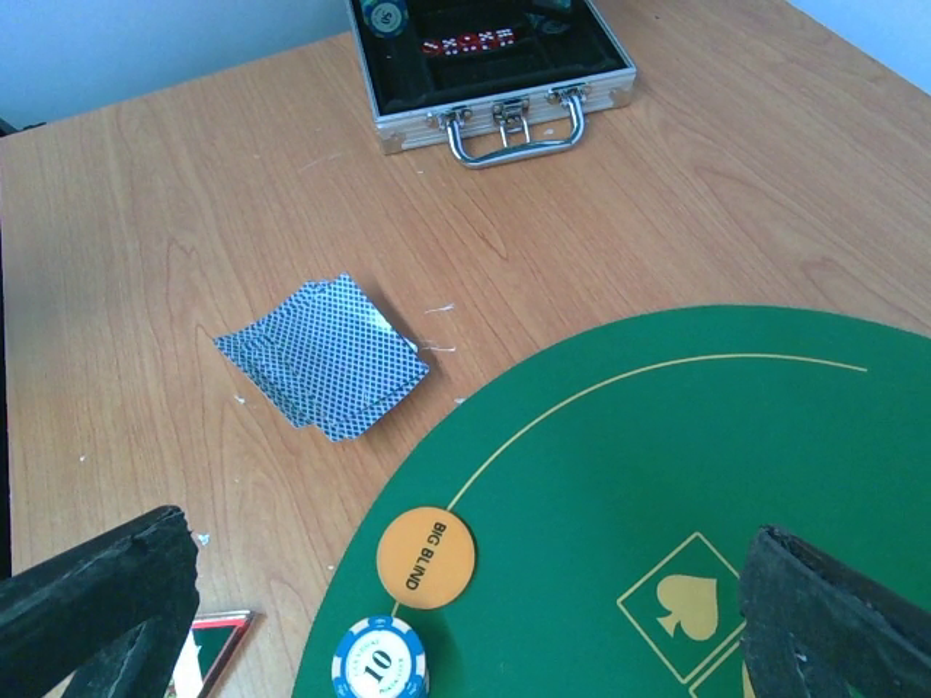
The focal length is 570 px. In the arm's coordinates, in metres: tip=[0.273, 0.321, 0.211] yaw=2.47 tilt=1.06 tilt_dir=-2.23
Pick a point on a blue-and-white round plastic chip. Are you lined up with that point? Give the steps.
Blue-and-white round plastic chip: pixel (380, 660)
Where the gripper would land if it went straight down: (487, 651)
Offset right in the picture ≈ -0.045 m
Offset up in the picture ≈ -0.005 m
Picture right, in the arm's axes = (cos(yaw), sin(yaw)) = (cos(2.47), sin(2.47)) = (-0.783, 0.622)
Picture up, in the arm's axes = (-sin(yaw), cos(yaw)) = (-0.622, -0.783)
Move = offset right × picture right + offset up × picture up = -0.045 × (-0.783, 0.622) + (-0.005) × (-0.622, -0.783) = (0.038, -0.024) m
New position = tip + move = (0.273, 0.321) + (0.038, -0.024) = (0.311, 0.297) m
Distance to move = √(0.038² + (-0.024)²) = 0.045 m
Lined up (within 0.02 m)? 0.045 ≥ 0.02, so no
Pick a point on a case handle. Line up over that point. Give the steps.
Case handle: pixel (570, 98)
Where the gripper would land if it went straight down: (487, 651)
Offset right in the picture ≈ 0.069 m
Offset up in the picture ≈ 0.371 m
Picture right, in the arm's axes = (cos(yaw), sin(yaw)) = (cos(2.47), sin(2.47)) = (-0.783, 0.622)
Picture up, in the arm's axes = (-sin(yaw), cos(yaw)) = (-0.622, -0.783)
Move = offset right × picture right + offset up × picture up = 0.069 × (-0.783, 0.622) + 0.371 × (-0.622, -0.783) = (-0.285, -0.248) m
New position = tip + move = (0.273, 0.321) + (-0.285, -0.248) = (-0.012, 0.073) m
Distance to move = √((-0.285)² + (-0.248)²) = 0.378 m
Lined up before the move (within 0.02 m)? 0.378 ≥ 0.02, so no
